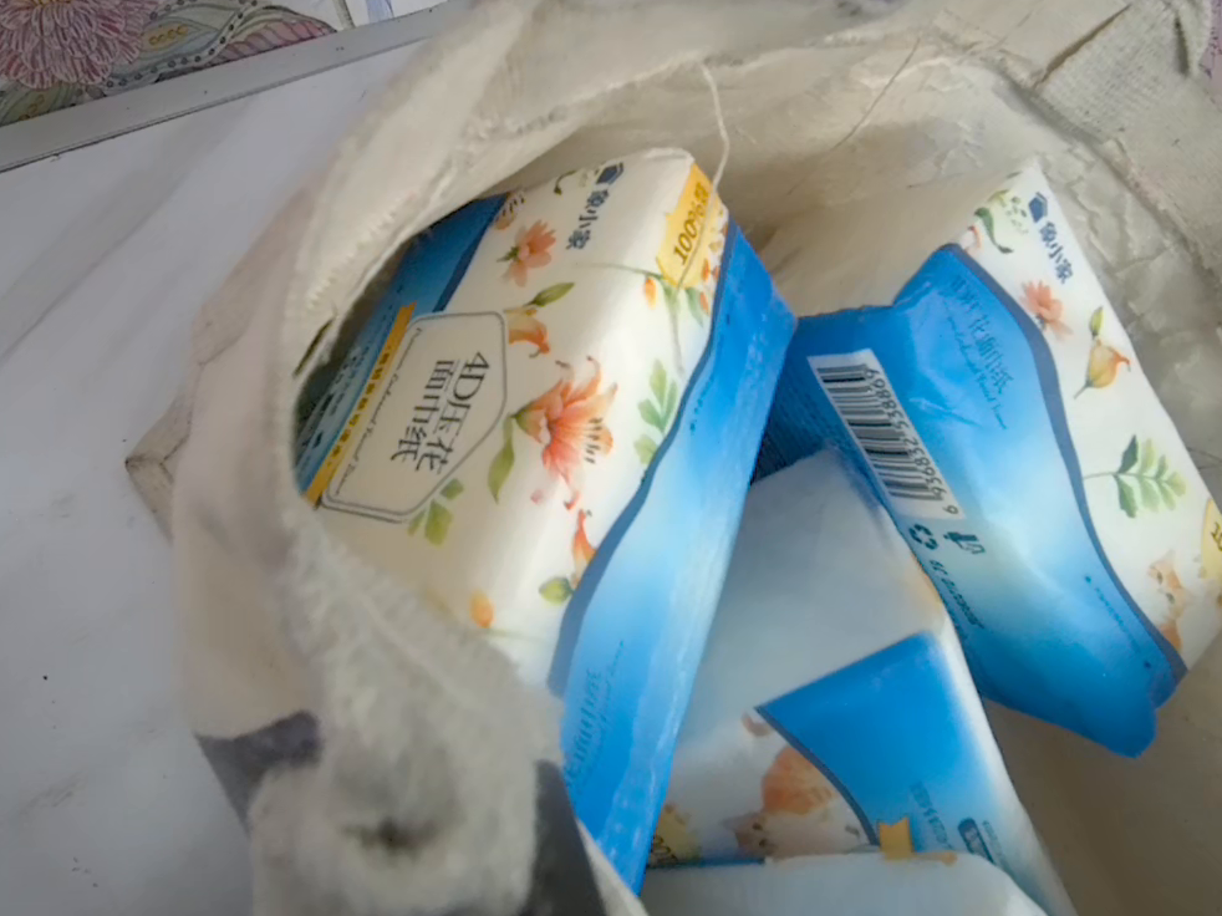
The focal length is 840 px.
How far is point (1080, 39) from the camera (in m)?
0.200
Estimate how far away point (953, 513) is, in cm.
19.2
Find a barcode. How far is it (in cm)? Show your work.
Location: (854, 382)
Opposite edges: (838, 355), (923, 505)
Apparent size = √((923 - 838)² + (505 - 355)²) = 172 px
True size ≈ 4.1 cm
Depth = focal length × true size / apparent size = 840 × 4.1 / 172 = 20.0 cm
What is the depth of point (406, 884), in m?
0.071
